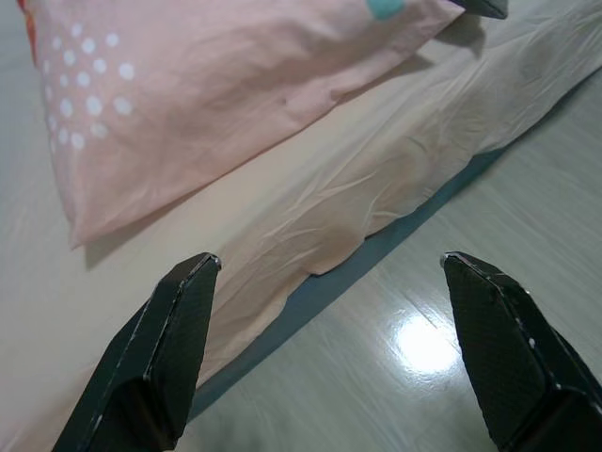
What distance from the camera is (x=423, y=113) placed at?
429 millimetres

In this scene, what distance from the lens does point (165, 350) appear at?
7.2 centimetres

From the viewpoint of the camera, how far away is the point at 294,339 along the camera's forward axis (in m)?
0.77

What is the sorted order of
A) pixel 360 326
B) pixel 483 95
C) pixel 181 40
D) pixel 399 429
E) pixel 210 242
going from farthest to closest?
pixel 360 326
pixel 399 429
pixel 483 95
pixel 210 242
pixel 181 40

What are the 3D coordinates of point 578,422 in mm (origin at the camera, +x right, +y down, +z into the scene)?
(46, 33, 64)

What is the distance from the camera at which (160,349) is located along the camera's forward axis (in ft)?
0.23

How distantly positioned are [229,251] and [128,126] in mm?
153

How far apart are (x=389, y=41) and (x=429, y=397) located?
1.956ft

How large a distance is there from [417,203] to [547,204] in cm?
43.0

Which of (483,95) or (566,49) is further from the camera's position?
(566,49)

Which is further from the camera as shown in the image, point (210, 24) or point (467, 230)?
point (467, 230)

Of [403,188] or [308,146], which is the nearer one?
[308,146]

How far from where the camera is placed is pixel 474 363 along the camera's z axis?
90 millimetres

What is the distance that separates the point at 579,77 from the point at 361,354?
0.61m

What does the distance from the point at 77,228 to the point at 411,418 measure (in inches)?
24.24

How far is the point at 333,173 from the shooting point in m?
0.41

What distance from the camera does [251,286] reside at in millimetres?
443

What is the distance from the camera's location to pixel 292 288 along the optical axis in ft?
1.72

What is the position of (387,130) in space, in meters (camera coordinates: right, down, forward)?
(0.089, -0.104, 0.418)

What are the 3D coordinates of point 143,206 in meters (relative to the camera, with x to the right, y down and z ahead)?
(-0.166, -0.020, 0.392)

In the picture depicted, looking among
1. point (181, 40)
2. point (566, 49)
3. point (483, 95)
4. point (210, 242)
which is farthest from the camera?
point (566, 49)

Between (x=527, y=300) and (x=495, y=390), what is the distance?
0.066ft

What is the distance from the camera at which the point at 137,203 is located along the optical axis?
38.7 centimetres
